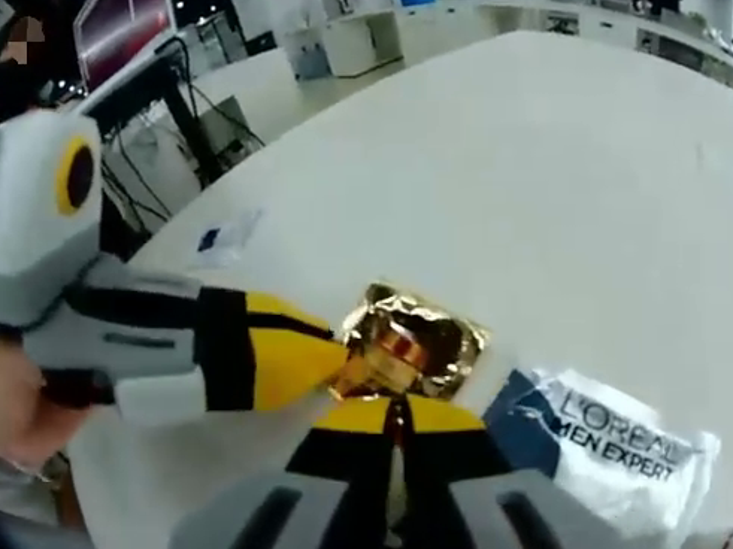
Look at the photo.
So how far away from us is the spot at (x=145, y=385) in this picture?
Answer: 71 mm
Distance of the spot at (x=379, y=242) from the lens?
Answer: 191 mm
Figure out whether the spot at (x=433, y=26) or the spot at (x=571, y=442) is nearer the camera.
Answer: The spot at (x=571, y=442)
What distance is the spot at (x=378, y=433) from the camera at?
Answer: 82 mm
What depth does the camera see the spot at (x=309, y=94) at?
Answer: 3007 mm
